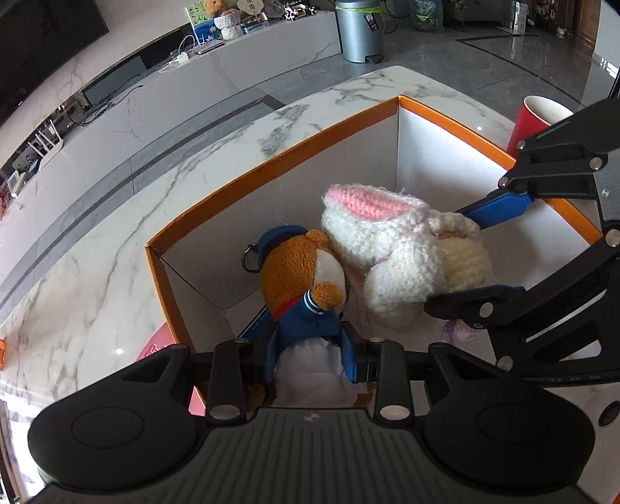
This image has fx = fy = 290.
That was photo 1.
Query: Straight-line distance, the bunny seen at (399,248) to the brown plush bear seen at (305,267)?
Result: 5.1 cm
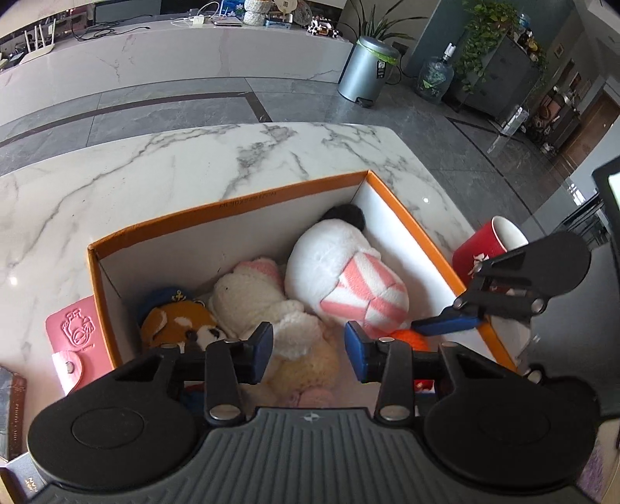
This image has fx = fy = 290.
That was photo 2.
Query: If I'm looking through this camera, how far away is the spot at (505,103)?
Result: Maybe 228.5 cm.
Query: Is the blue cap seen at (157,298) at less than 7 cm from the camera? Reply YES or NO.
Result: NO.
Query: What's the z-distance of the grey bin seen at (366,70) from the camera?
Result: Roughly 134.2 cm.
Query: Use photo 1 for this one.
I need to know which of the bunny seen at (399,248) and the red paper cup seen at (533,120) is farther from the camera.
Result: I think the red paper cup.
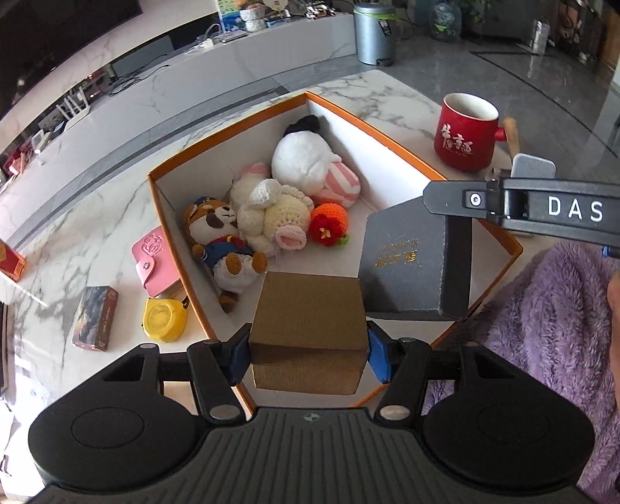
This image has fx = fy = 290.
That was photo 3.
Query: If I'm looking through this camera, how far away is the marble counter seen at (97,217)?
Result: The marble counter seen at (97,217) sits about 43.2 cm away.
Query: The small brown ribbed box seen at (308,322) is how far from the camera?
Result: About 12.8 cm.
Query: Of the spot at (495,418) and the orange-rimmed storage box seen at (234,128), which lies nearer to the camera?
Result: The spot at (495,418) sits closer.
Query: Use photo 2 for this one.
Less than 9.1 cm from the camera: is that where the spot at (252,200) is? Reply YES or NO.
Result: NO.
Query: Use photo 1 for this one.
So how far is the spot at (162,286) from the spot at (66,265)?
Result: ~36.9 cm
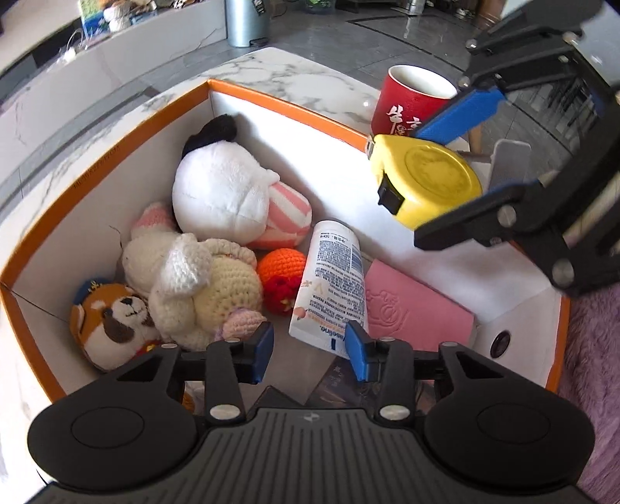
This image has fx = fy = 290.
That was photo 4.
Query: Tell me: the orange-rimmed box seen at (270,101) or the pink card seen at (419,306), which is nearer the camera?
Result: Should be the orange-rimmed box.
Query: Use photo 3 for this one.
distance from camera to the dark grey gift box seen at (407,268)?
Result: That's 15.5 cm.
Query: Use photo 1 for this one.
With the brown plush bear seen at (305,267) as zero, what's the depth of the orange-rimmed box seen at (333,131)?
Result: 3.5 cm more distance.
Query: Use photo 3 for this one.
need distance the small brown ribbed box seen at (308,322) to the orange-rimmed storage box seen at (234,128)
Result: Somewhere around 26.0 cm.
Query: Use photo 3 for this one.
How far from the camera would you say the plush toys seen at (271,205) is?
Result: It's roughly 28.5 cm from the lens.
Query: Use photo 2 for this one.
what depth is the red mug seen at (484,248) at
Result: It's about 30.3 cm away.
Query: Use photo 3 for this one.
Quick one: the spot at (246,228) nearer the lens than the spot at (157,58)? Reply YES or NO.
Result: YES.
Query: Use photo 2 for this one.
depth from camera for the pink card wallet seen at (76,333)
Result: About 17.3 cm from the camera.
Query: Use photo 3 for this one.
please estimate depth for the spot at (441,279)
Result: 13.5 cm or so.
